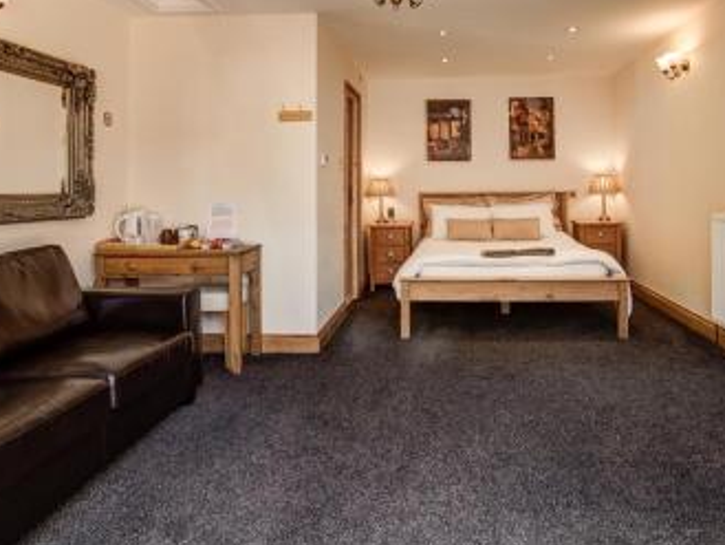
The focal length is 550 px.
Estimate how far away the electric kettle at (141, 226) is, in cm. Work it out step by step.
Edges: (114, 226), (162, 226)
Actual span ≈ 33.1 cm
Span in pixels = 162 - 114 = 48 px
Depth = focal length × actual span / span in pixels = 550 × 33.1 / 48 = 379.3 cm
